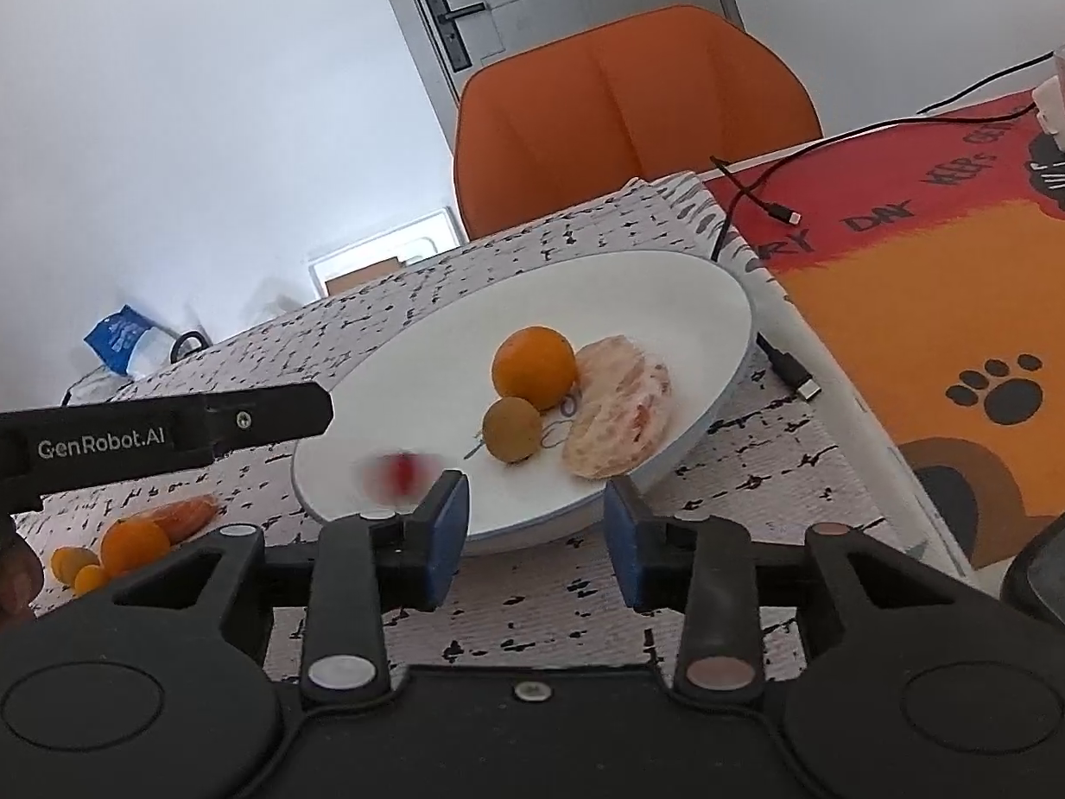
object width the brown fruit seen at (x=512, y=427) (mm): 24
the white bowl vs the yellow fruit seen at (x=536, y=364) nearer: yellow fruit
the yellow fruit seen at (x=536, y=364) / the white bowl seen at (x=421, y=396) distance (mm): 74
